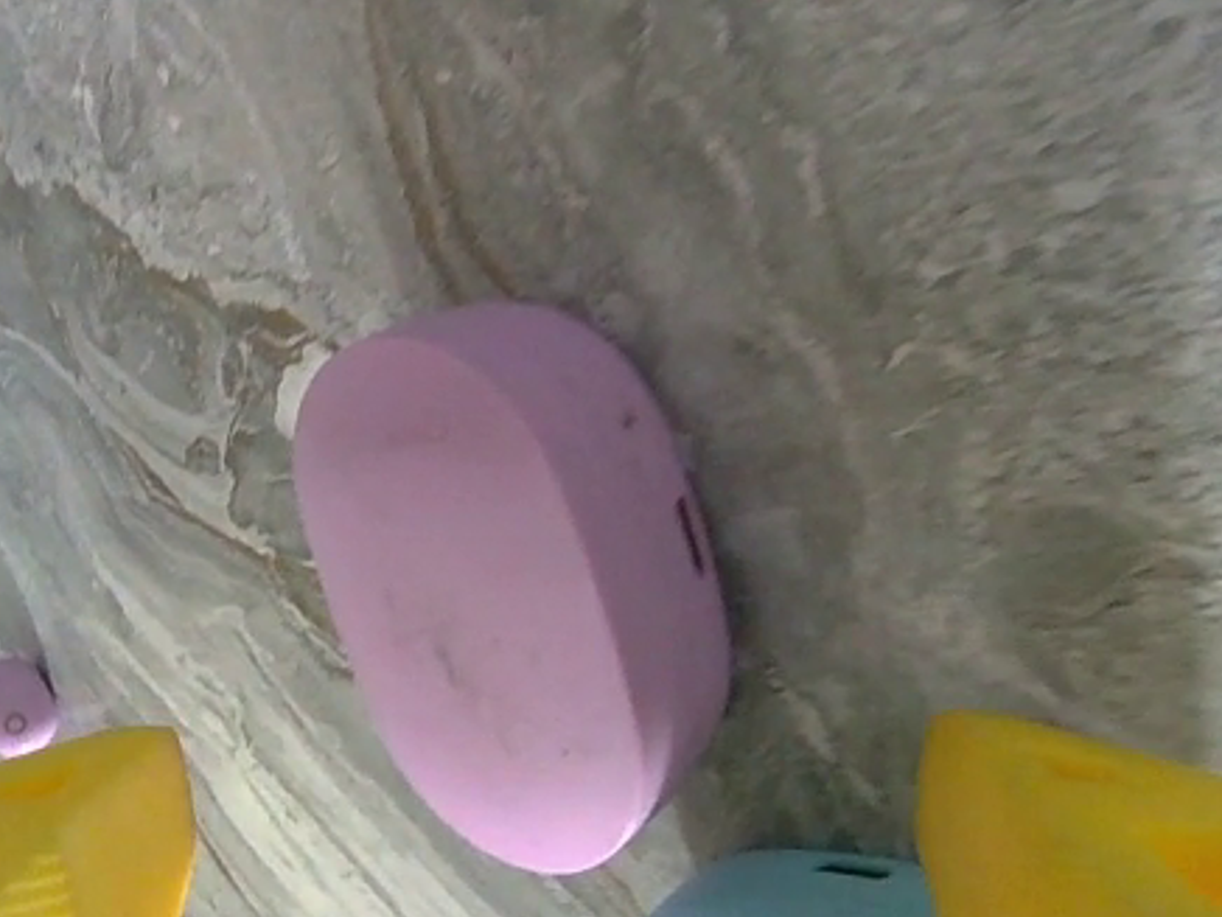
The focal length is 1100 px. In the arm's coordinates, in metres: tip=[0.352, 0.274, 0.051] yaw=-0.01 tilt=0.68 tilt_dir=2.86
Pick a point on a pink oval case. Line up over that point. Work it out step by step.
Pink oval case: pixel (491, 483)
Where the gripper would land: (624, 713)
Error right in the picture ≈ -0.013 m
Error up in the picture ≈ 0.020 m
Picture right, in the arm's axes = (cos(yaw), sin(yaw)) = (cos(-0.01), sin(-0.01)) = (1.000, -0.010)
Picture up, in the arm's axes = (-sin(yaw), cos(yaw)) = (0.010, 1.000)
Move = error right · picture right + error up · picture up = -0.013 · (1.000, -0.010) + 0.020 · (0.010, 1.000) = (-0.013, 0.020) m
Goal = tip + move = (0.352, 0.274) + (-0.013, 0.020) = (0.339, 0.294) m
Distance to move = √((-0.013)² + 0.020²) = 0.024 m
Lined up already (within 0.02 m)? 0.024 ≥ 0.02, so no
